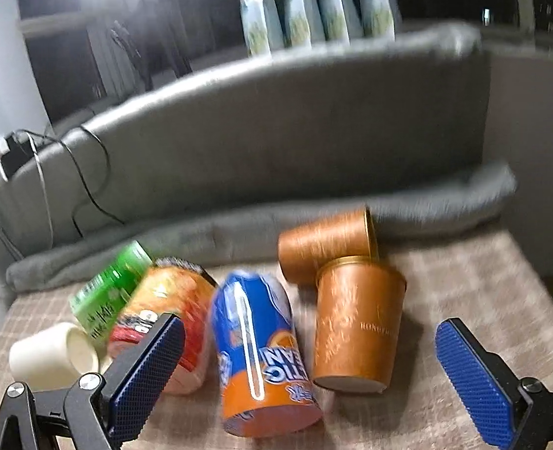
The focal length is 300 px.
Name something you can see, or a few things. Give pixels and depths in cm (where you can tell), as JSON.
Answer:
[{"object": "blue-orange cup", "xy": [259, 349], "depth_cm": 18.2}, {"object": "red-orange cup", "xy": [165, 314]}]

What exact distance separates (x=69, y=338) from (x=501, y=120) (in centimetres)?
52.8

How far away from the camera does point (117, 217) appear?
0.390 metres

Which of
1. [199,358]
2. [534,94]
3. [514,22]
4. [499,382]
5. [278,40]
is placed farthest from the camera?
[514,22]

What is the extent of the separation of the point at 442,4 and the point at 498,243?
3.336 ft

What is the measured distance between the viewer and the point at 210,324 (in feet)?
0.780

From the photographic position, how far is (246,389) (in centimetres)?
15.9

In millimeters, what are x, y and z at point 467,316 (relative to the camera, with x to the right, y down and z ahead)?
(159, 78, 211)

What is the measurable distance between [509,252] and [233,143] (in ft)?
1.033

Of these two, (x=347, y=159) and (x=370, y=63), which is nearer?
(x=370, y=63)

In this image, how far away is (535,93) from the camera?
24.0 centimetres

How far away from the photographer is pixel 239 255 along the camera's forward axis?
337 millimetres

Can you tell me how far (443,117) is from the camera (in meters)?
0.282

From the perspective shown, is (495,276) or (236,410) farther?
(495,276)

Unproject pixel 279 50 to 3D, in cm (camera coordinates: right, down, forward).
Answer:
(-0.1, -27.1, 41.8)

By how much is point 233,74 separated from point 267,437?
1.075ft

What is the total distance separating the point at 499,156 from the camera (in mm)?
297

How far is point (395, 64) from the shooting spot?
256 millimetres
